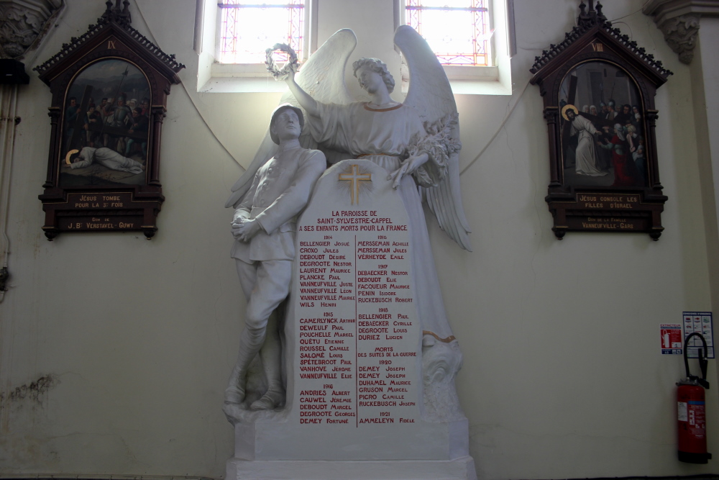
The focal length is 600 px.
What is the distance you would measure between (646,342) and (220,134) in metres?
3.89

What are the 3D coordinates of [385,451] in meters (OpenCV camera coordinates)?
(0.16, 1.25, 3.56)

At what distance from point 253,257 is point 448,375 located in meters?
1.46

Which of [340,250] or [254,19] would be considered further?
[254,19]

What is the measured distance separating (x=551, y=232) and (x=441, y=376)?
1.83 m

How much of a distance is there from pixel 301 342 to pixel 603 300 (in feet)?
8.62

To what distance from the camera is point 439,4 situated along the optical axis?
5812mm

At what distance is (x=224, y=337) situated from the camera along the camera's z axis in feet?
15.6

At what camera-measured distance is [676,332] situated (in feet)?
15.9

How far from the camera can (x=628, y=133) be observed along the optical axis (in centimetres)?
516

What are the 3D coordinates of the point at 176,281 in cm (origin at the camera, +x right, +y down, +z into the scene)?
(-148, 34, 486)

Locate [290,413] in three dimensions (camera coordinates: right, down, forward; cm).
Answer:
(-41, 105, 363)

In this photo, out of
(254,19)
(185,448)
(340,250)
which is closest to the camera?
(340,250)

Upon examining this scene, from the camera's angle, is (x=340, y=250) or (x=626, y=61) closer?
(x=340, y=250)

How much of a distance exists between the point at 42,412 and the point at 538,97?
4797 millimetres

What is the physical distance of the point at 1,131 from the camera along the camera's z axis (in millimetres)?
5074

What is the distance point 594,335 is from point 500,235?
3.56 feet

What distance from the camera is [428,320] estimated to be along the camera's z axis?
405 centimetres

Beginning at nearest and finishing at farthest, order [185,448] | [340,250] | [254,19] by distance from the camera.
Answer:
[340,250] → [185,448] → [254,19]

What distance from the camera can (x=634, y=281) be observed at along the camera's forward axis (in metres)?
4.93

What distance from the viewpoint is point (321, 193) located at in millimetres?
3916

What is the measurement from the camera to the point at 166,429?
4.63 metres

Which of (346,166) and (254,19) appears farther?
(254,19)
